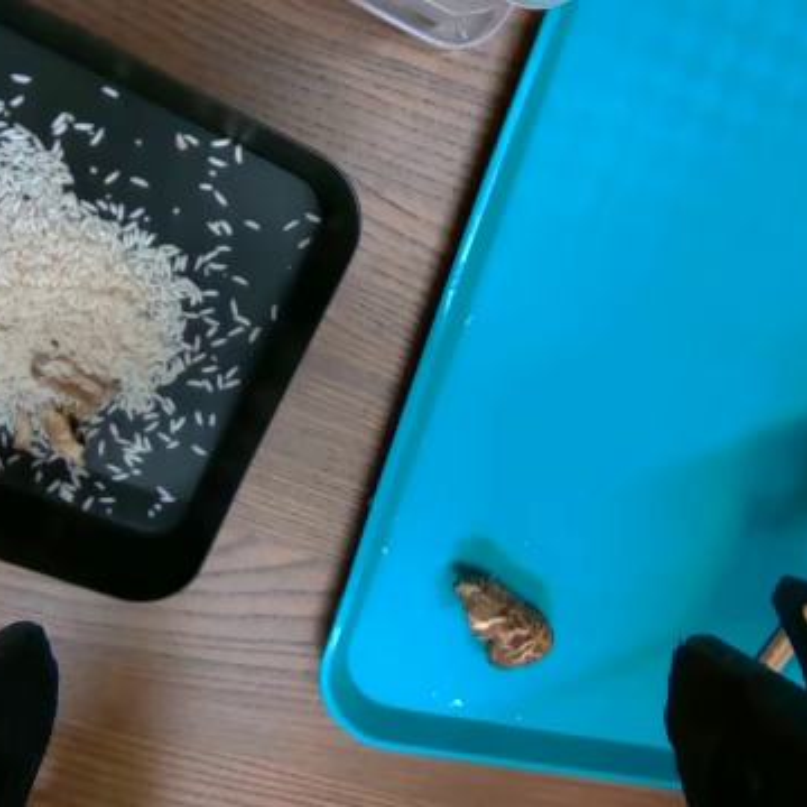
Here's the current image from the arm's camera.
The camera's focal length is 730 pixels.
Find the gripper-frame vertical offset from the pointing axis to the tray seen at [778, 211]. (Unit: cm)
0.9 up
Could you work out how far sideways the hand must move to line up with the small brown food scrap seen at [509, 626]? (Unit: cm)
6.6 right
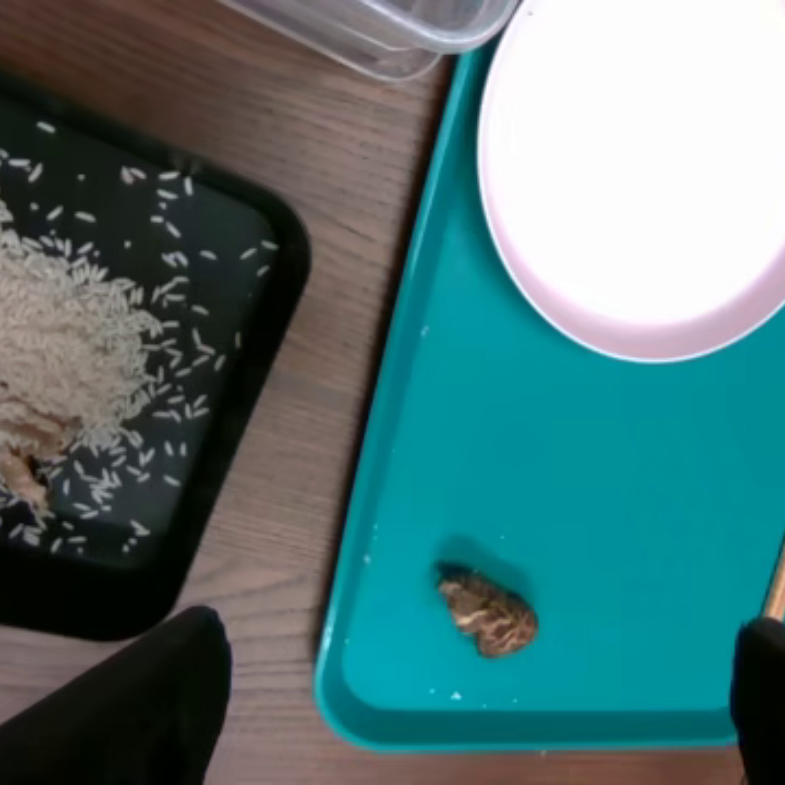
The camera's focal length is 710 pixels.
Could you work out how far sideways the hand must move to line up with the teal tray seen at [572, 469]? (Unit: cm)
4.5 right
